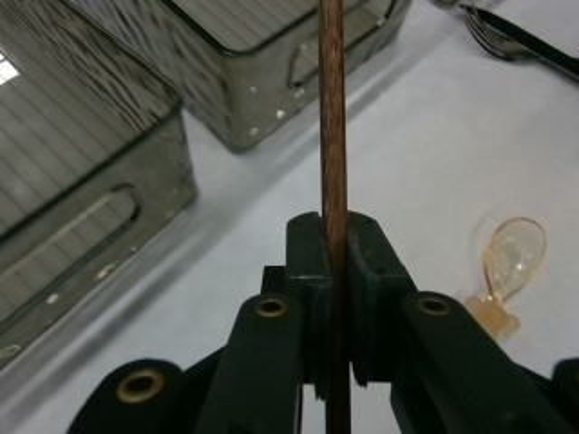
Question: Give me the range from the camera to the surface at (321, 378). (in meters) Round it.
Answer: About 0.08 m.

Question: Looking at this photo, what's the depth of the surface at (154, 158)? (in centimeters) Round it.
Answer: About 15 cm.

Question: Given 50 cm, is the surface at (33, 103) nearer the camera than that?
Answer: Yes.

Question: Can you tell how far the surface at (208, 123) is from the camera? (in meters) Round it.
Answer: About 0.22 m.

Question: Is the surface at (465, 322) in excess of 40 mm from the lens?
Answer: Yes.

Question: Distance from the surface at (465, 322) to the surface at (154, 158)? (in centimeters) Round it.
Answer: About 12 cm.

